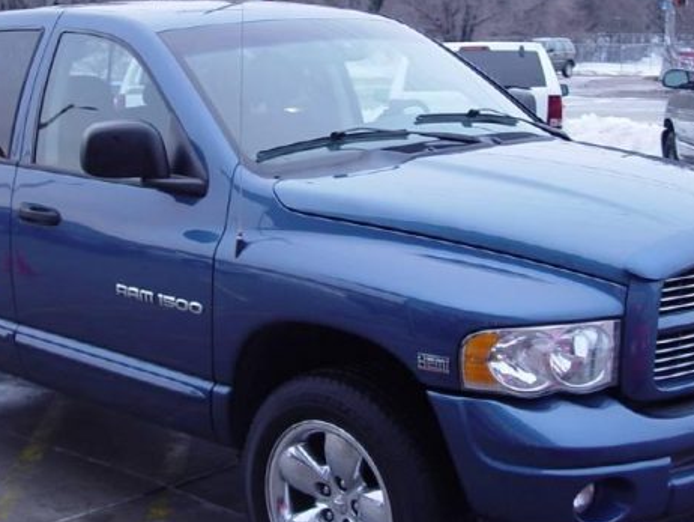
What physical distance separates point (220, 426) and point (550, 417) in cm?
134

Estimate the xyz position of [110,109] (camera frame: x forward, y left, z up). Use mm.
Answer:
(4990, 914, 586)

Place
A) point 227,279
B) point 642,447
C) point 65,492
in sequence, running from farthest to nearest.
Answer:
point 65,492 → point 227,279 → point 642,447

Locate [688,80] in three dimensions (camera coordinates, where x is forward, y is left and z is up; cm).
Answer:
(1235, -319, 169)

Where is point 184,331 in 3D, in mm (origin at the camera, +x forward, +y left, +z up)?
(4493, 563, -244)

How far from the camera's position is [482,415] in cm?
365

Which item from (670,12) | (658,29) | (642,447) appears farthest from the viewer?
(658,29)

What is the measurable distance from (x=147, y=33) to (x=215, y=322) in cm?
123

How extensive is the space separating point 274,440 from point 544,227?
1131 millimetres

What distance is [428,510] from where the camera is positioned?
12.5 feet

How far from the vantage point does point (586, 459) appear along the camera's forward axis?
358cm

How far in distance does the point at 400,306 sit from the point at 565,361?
19.4 inches

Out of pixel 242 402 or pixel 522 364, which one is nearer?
pixel 522 364

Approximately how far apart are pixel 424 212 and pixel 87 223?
4.77ft

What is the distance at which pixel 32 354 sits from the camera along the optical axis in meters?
5.15

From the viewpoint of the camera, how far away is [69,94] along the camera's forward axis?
16.9ft

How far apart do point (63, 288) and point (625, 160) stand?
2.14 m

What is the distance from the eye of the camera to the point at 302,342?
4.31 meters

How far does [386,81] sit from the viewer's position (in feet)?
17.3

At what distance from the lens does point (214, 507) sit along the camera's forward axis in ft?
17.5

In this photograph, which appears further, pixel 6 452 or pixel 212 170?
pixel 6 452

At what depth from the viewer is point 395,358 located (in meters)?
3.89

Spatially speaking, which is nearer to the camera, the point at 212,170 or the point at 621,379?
the point at 621,379
